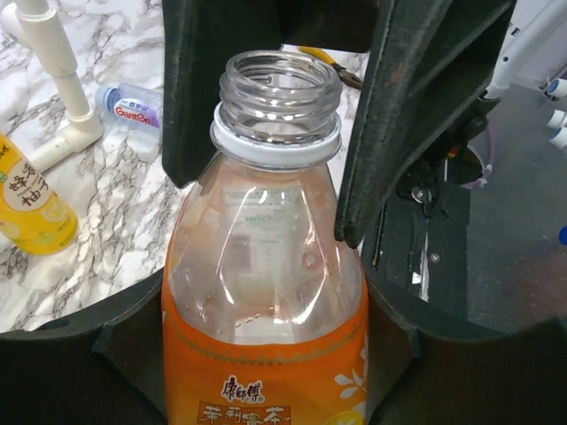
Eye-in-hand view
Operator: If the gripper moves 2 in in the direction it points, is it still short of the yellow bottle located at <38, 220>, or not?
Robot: Yes
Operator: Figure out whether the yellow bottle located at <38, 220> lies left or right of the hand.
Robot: Left
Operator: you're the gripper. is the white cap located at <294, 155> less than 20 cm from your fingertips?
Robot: Yes
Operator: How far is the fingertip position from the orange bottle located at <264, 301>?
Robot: 6.5 cm
